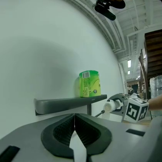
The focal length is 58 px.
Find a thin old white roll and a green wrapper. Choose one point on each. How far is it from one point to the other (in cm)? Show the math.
Thin old white roll: pixel (112, 105), depth ≈ 25.1 cm
Green wrapper: pixel (89, 84), depth ≈ 21.3 cm
Difference across the image ≈ 17.5 cm
Depth difference = 25.1 − 21.3 = 3.8 cm
Straight-line distance = √(difference across the image² + depth difference²) = √(17.5² + 3.8²) = 17.9 cm
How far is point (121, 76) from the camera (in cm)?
221.1
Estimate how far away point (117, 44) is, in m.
1.522
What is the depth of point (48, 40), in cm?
19.2
